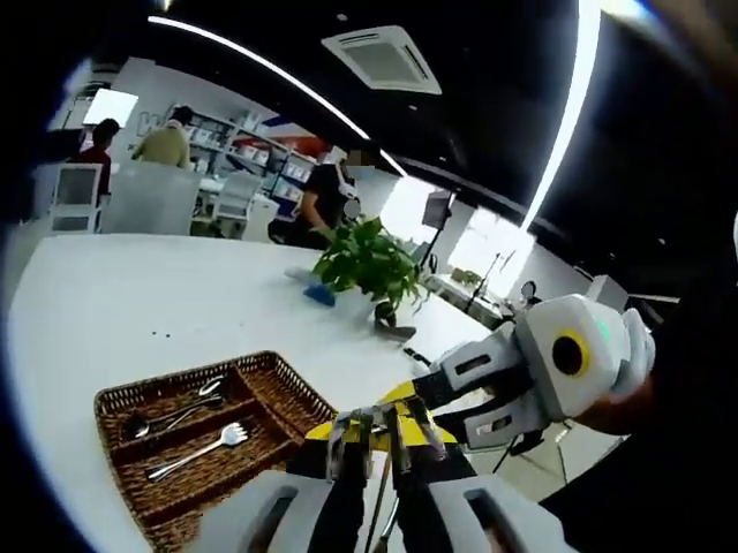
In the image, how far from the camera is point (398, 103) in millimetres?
2690

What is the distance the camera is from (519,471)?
135.7cm

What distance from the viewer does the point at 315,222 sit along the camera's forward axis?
4.488 feet

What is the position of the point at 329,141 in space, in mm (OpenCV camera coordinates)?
(-1385, -4035, 5077)

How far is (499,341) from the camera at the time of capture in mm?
155

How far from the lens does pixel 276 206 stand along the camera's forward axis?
2714 millimetres

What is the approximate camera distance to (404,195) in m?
5.630

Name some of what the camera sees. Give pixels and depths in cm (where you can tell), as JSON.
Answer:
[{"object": "white table", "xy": [127, 300]}, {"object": "wicker tray", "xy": [283, 380], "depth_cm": 40.8}, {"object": "fork", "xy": [205, 447], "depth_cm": 21.4}]

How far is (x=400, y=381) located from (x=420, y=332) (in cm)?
43.5

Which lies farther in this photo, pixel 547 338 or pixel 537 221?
pixel 537 221

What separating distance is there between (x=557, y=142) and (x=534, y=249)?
142.10 inches

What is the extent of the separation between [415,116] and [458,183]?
2323 millimetres

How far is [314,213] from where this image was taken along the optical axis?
1350 mm

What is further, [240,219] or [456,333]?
[240,219]

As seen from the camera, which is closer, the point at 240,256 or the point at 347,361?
the point at 347,361

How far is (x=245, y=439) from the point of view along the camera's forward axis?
0.866 feet

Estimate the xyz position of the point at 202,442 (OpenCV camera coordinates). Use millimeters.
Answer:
(-244, 191, 217)

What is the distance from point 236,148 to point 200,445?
5366 millimetres
